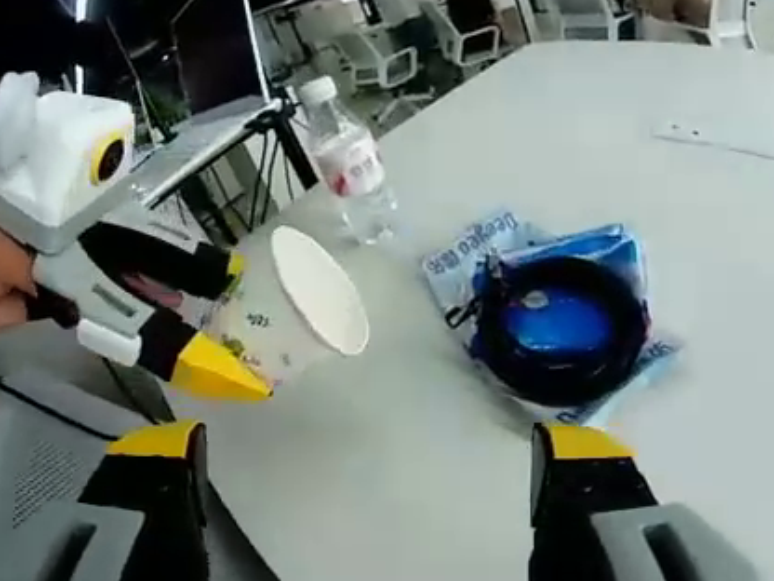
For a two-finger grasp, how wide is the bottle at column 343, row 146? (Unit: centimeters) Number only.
6.0
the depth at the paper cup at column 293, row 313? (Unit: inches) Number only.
6.5
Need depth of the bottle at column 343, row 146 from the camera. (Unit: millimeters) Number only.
348
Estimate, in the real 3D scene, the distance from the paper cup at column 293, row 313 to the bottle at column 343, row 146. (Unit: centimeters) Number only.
22.1
